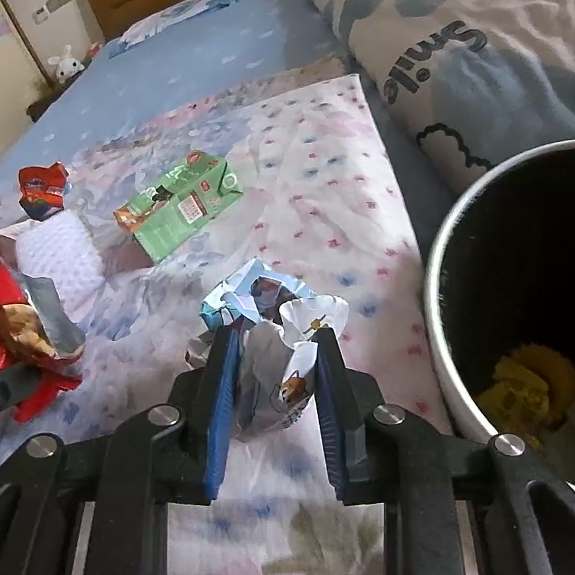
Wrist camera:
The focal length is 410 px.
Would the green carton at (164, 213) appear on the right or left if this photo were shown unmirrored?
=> left
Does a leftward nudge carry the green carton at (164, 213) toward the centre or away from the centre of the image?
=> away from the centre
